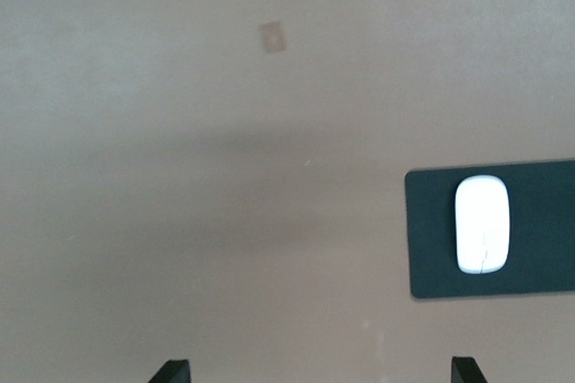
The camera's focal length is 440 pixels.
Which direction, right or left, would a camera pan that heads toward the mouse?
a. left
b. right
-> b
If the image is split into two equal columns numbered 0 and 1 from the right, which holds the mouse, column 0 or column 1?
a. column 1
b. column 0
-> b
